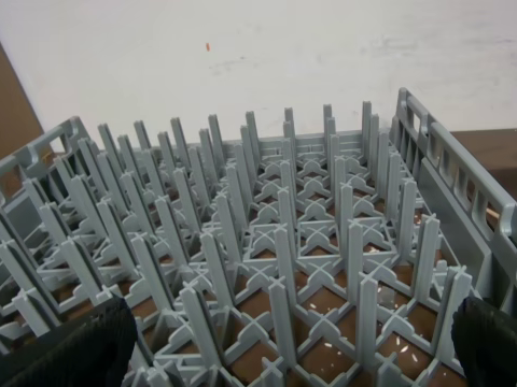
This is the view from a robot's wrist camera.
Robot, is the grey dish rack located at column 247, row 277 under 10 cm from your finger tips? no
